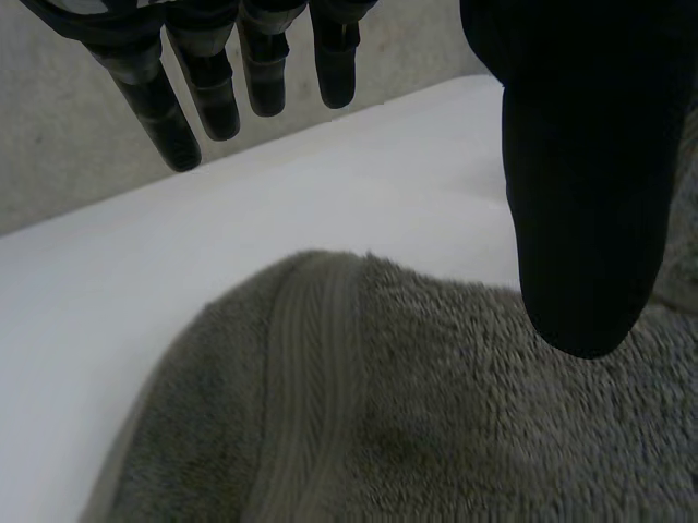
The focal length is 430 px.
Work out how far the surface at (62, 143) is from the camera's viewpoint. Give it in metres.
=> 0.576 metres or so.
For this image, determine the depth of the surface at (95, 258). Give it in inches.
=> Looks like 18.9 inches.
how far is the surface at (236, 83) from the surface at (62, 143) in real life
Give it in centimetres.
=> Straight line: 26.9 centimetres.
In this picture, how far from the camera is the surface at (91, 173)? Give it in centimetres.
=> The surface at (91, 173) sits about 60.7 centimetres away.
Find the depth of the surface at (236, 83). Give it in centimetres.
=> About 69.2 centimetres from the camera.
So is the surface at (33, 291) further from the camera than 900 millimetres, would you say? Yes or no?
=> No
